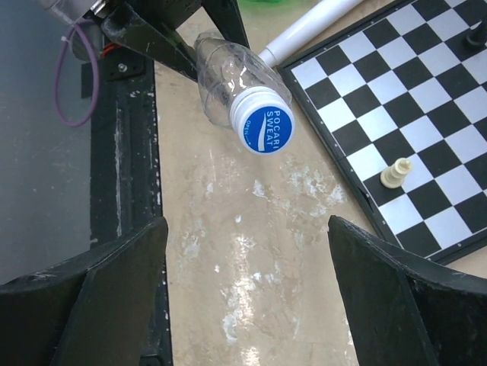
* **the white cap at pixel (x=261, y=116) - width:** 27 millimetres
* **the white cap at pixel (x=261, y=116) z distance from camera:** 143 millimetres
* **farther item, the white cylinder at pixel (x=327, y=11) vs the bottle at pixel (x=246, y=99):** the white cylinder
